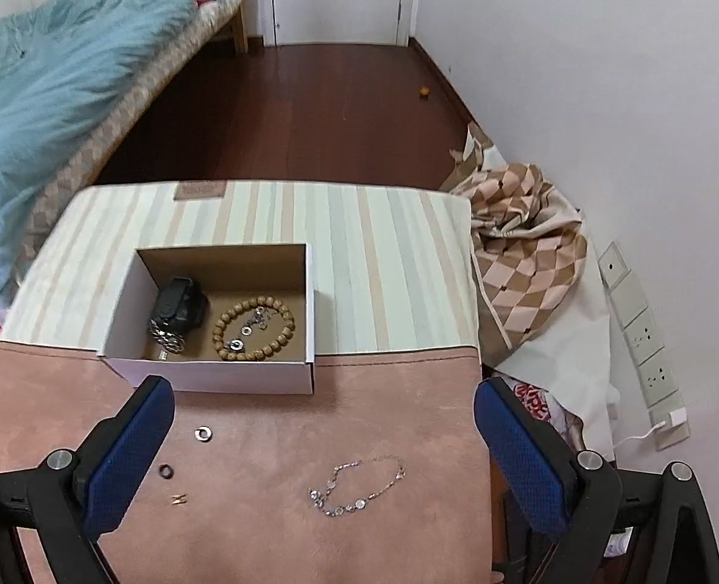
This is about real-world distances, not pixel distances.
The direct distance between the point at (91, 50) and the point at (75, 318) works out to 27 in.
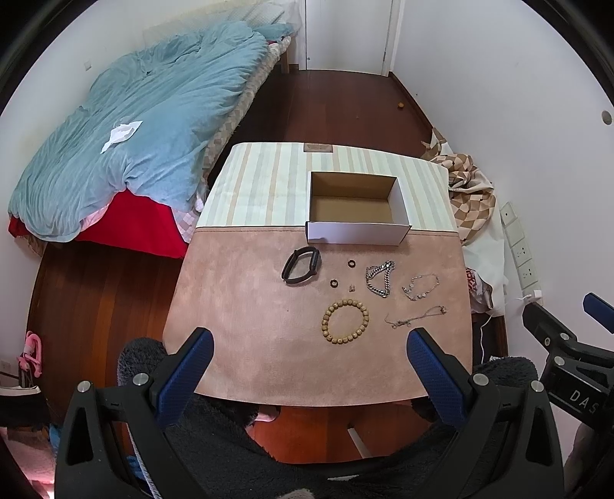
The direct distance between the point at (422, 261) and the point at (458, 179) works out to 25 in.
